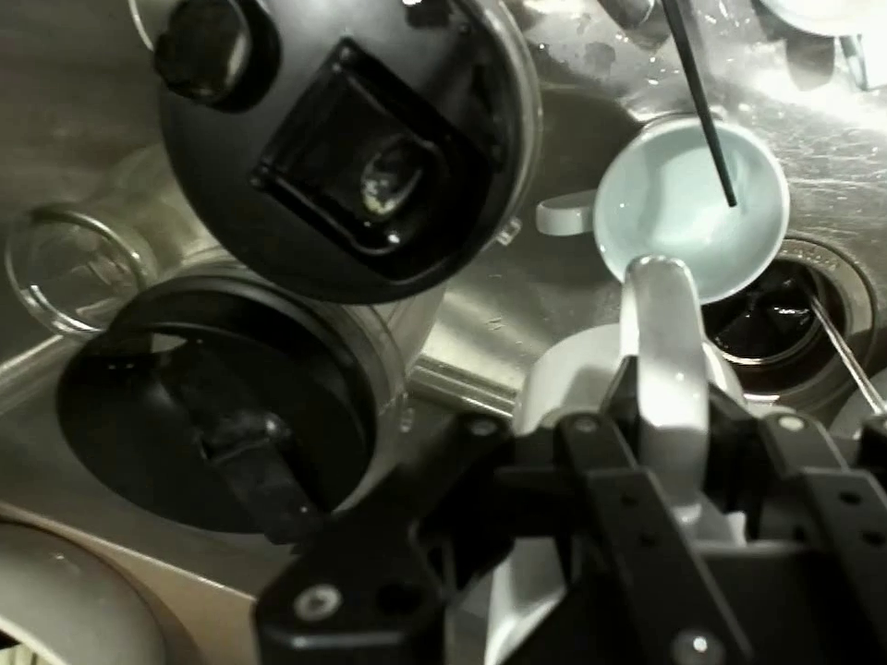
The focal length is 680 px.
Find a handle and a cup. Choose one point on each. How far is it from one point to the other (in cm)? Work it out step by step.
Handle: at (565, 211), depth: about 32.6 cm
Cup: at (655, 211), depth: about 36.9 cm
Offset across the image: about 5.2 cm
Depth offset = 36.9 - 32.6 = 4.3 cm
Straight-line distance = sqrt(offset across the image^2 + depth offset^2) = sqrt(5.2^2 + 4.3^2) = 6.7 cm
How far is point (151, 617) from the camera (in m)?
0.284
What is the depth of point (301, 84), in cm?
17.0
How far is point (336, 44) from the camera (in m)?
0.166
